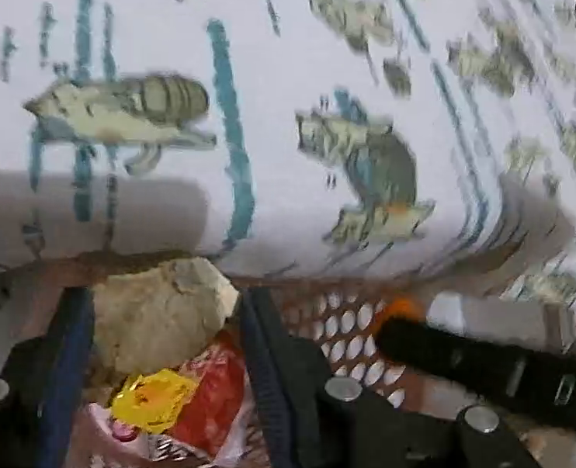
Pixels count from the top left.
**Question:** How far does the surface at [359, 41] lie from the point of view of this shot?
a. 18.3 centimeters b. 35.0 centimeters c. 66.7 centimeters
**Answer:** a

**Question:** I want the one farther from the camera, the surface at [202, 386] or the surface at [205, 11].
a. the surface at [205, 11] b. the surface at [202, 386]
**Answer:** b

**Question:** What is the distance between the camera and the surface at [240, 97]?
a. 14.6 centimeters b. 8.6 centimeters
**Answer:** a

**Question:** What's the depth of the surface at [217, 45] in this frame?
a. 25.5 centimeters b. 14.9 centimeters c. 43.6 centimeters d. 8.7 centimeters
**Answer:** b

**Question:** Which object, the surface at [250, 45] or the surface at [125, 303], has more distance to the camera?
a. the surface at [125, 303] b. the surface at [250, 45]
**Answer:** b

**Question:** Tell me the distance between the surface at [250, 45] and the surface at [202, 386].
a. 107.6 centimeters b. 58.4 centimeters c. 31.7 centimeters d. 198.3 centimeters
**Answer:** c

